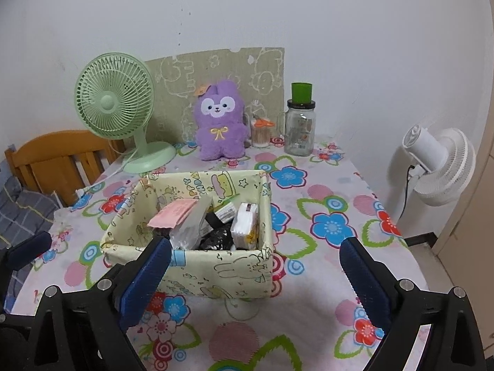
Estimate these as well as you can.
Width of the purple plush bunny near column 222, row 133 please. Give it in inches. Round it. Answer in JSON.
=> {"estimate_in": 5}
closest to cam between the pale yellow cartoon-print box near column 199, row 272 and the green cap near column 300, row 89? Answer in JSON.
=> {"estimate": "pale yellow cartoon-print box"}
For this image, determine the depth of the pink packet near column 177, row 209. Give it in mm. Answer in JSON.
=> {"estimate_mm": 281}
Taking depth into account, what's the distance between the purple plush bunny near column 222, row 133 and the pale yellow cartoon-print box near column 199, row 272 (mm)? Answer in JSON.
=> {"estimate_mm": 393}
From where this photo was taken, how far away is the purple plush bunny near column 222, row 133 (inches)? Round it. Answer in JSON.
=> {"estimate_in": 21}
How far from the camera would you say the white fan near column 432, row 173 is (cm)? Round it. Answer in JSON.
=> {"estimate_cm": 54}
